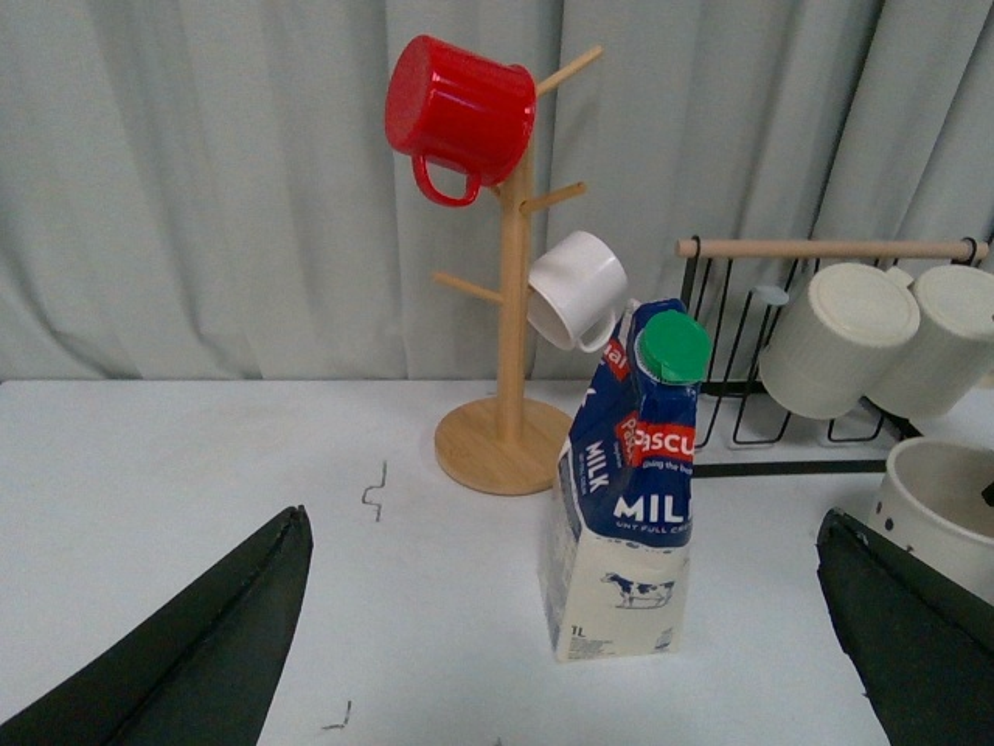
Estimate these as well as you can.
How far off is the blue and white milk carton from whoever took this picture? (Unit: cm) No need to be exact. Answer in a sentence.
The blue and white milk carton appears at a camera distance of 31 centimetres.
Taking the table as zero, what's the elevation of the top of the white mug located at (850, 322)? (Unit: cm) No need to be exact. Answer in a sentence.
The top of the white mug located at (850, 322) is 17 centimetres above the table.
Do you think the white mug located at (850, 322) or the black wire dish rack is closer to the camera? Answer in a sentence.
Of the two, the white mug located at (850, 322) and the black wire dish rack, the one nearest the camera is the white mug.
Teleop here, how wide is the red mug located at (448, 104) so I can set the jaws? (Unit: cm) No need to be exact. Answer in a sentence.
The span of the red mug located at (448, 104) from edge to edge is 9 centimetres.
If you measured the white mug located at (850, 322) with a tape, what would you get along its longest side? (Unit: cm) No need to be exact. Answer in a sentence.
From one end to the other, the white mug located at (850, 322) is roughly 12 centimetres.
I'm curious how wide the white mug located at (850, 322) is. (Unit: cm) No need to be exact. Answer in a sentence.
Edge to edge, the white mug located at (850, 322) spans 8 centimetres.
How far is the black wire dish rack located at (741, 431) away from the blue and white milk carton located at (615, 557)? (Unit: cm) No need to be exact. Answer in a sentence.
The real-world distance between the black wire dish rack located at (741, 431) and the blue and white milk carton located at (615, 557) is approximately 30 centimetres.
